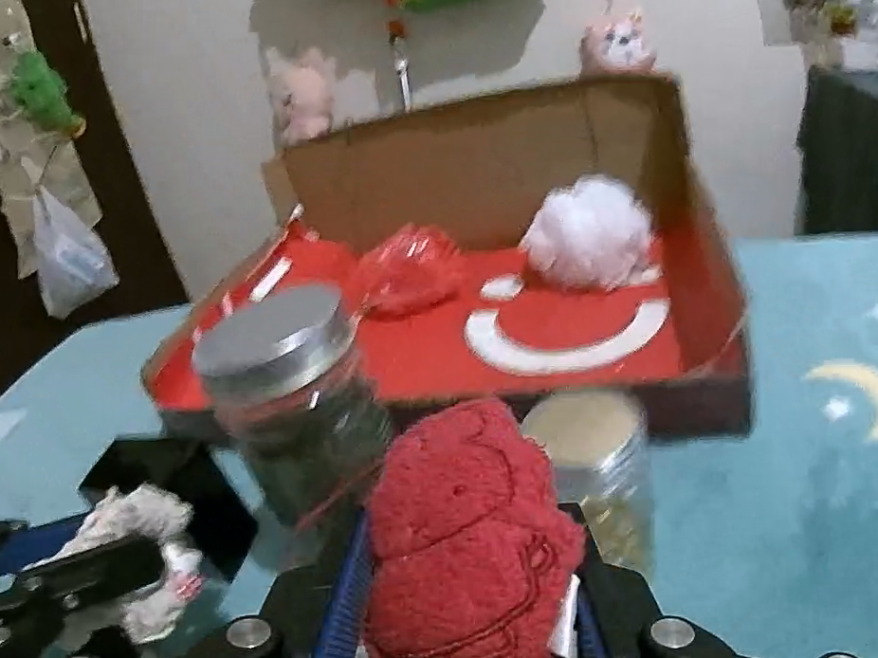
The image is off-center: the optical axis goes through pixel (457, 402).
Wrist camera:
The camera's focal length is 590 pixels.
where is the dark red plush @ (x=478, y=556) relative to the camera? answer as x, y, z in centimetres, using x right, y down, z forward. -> (0.4, 3.0, 9.1)
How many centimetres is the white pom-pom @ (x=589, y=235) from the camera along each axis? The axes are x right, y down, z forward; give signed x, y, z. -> (9.2, -9.3, 38.5)
